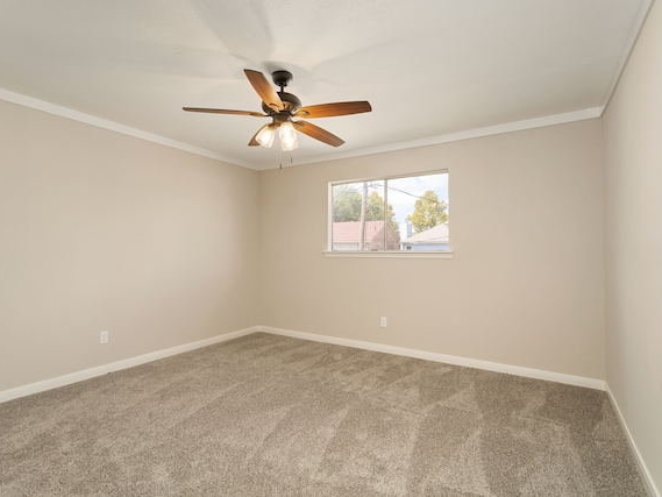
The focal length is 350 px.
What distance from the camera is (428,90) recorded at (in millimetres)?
2690

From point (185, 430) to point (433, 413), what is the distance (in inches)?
67.2

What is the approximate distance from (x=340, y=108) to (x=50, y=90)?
2.31m

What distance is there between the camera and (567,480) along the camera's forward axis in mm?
1803

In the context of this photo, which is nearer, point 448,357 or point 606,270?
point 606,270

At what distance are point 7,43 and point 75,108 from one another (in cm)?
102

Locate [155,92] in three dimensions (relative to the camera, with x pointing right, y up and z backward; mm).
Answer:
(-1386, 1226, -2684)

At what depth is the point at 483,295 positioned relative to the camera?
11.5ft

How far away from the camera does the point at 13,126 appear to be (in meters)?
2.69

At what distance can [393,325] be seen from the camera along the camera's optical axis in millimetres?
4002

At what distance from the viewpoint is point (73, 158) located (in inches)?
120

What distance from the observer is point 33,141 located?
2796 millimetres

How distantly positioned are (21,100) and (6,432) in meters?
2.46

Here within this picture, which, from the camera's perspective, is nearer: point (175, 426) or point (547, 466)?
point (547, 466)

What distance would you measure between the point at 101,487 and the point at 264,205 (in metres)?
3.82

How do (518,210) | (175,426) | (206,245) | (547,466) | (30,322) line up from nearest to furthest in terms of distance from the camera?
(547,466), (175,426), (30,322), (518,210), (206,245)

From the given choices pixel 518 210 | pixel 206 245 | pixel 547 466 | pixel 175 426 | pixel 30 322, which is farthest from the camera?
pixel 206 245

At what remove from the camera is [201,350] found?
13.2 ft

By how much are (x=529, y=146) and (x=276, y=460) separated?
3343 millimetres

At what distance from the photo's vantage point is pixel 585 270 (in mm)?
3074

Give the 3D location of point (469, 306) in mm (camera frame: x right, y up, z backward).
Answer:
(1402, -593, -3567)

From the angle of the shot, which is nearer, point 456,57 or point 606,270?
point 456,57

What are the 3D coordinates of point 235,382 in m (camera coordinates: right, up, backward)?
(-0.86, -1.19, -3.07)
